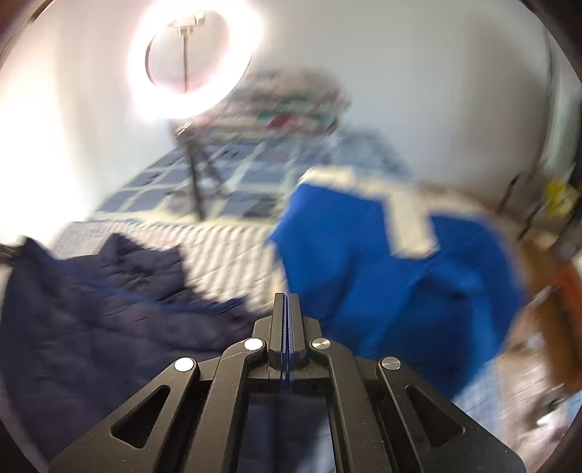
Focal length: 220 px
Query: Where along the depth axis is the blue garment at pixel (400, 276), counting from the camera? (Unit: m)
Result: 0.193 metres or so.
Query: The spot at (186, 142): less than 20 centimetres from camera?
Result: No.
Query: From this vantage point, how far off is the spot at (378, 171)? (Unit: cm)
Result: 72.1 centimetres.
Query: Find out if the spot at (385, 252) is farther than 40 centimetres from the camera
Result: No.
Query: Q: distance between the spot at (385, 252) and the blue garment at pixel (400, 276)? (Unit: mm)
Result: About 36 millimetres, straight-line.
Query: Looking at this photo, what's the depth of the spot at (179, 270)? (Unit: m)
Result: It's about 0.328 metres away.
